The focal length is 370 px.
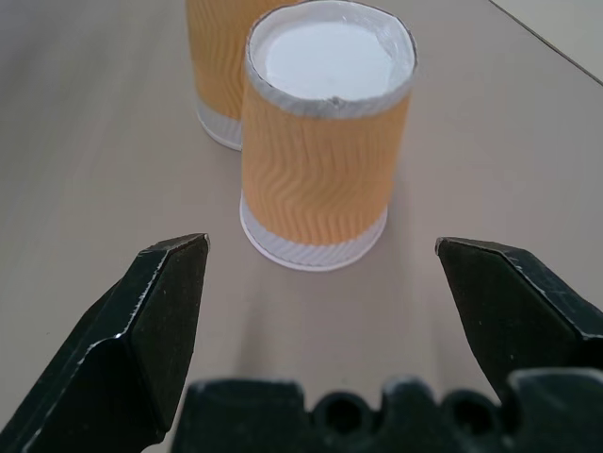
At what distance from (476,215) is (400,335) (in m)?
0.073

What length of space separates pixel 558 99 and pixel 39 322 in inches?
11.71

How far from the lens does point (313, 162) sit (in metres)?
0.124

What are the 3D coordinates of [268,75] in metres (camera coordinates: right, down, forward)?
(-0.009, -0.046, 0.117)

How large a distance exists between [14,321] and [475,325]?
16.0cm

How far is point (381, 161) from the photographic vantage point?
134 mm

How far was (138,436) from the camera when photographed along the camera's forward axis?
62 mm

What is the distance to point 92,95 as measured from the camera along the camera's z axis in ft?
0.698

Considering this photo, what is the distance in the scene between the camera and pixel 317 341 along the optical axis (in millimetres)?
144

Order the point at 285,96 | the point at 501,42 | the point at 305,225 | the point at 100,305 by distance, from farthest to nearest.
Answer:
the point at 501,42 > the point at 305,225 > the point at 285,96 > the point at 100,305

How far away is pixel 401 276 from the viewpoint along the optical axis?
15.9cm

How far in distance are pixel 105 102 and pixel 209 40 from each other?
8.4 centimetres

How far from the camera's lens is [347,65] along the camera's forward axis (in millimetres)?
123

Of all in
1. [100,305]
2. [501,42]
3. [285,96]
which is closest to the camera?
[100,305]

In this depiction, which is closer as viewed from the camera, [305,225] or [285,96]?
[285,96]

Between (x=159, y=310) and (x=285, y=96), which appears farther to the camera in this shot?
(x=285, y=96)

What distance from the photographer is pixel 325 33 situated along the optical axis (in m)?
0.133

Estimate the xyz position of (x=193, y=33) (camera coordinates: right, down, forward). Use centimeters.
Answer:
(-4.7, -8.6, 16.8)

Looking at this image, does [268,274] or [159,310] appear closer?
[159,310]

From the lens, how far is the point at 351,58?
12.6cm

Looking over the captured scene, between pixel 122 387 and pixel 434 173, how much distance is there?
17.3 centimetres

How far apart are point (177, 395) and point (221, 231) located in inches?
3.97

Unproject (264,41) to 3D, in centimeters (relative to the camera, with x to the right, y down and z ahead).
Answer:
(-1.1, -6.1, 12.5)
